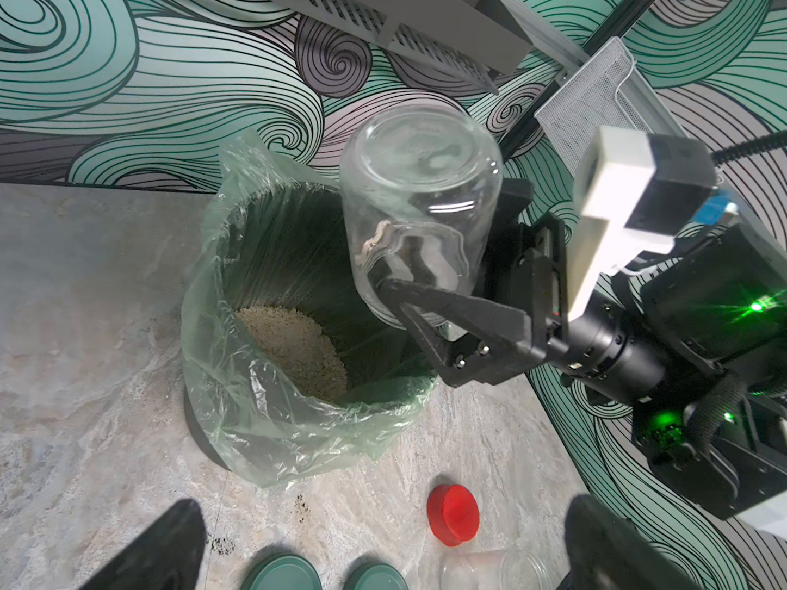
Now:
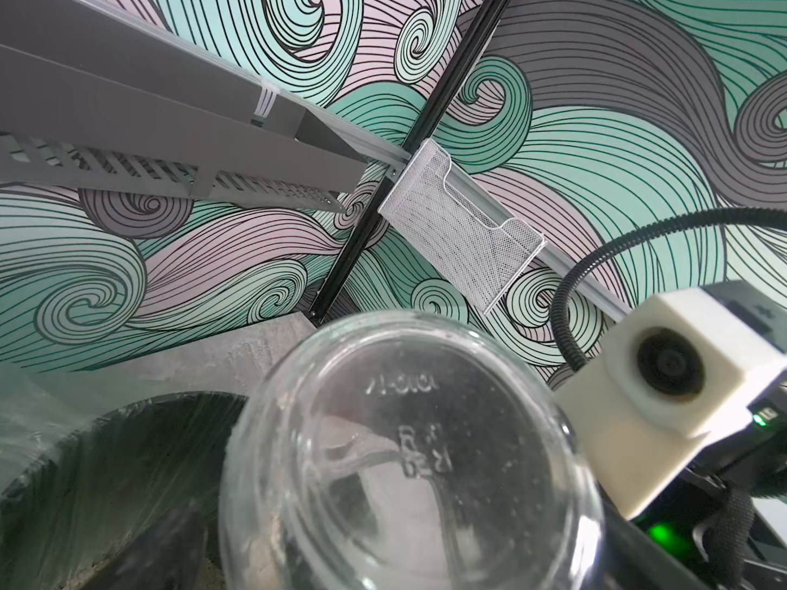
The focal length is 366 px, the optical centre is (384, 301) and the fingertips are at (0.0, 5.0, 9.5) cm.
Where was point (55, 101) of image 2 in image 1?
out of view
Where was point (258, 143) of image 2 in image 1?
[441, 5]
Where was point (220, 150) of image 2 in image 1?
[407, 5]
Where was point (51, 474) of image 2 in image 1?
[268, 202]
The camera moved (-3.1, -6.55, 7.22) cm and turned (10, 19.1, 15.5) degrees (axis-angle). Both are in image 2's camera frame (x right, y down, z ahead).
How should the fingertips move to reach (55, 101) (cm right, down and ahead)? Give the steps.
Same point in image 1: out of view, so can't triangulate
Depth by eye ≈ 17.5 cm
Right of the camera ≈ -15.7 cm
Down from the camera ≈ -9.0 cm
Offset = (right, down, depth) - fingertips = (-15.7, -9.0, 17.5) - (0.0, 5.0, 9.5) = (-15.7, -14.0, 8.0) cm
Between the fingers? no
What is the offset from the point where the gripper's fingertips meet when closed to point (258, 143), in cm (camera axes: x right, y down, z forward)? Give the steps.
Same point in image 1: (441, 5)
Lens distortion: small, but non-square pixels can throw off triangulation
Depth by eye ≈ 27.9 cm
Right of the camera ≈ -9.6 cm
Down from the camera ≈ -11.3 cm
Offset = (right, down, depth) - fingertips = (-9.6, -11.3, 27.9) - (0.0, 5.0, 9.5) = (-9.6, -16.3, 18.4) cm
Between the fingers? no
